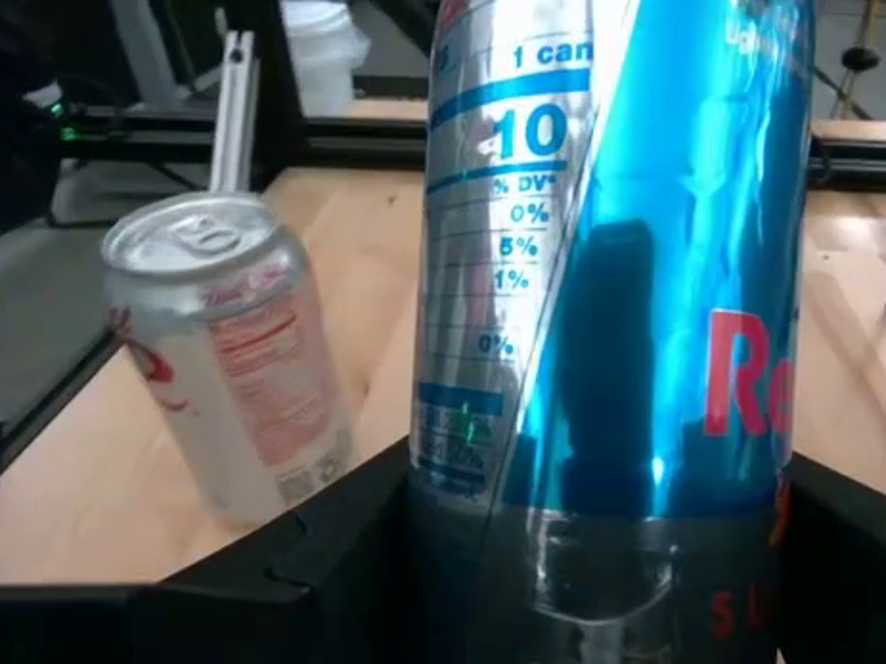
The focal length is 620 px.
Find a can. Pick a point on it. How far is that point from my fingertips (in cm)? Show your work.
Where the fingertips would meet: at (588, 453), depth ≈ 10.9 cm
Can: at (211, 280), depth ≈ 18.8 cm
Forward = object depth - fingertip depth = 18.8 - 10.9 = 7.9 cm
Right of the fingertips ≈ -10.7 cm
Down from the fingertips ≈ -3.9 cm
Distance = √(forward² + right² + down²) = √(7.9² + (-10.7)² + (-3.9)²) = 13.9 cm
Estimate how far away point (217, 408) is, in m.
0.208
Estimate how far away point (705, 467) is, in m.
0.071
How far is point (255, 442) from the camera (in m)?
0.221
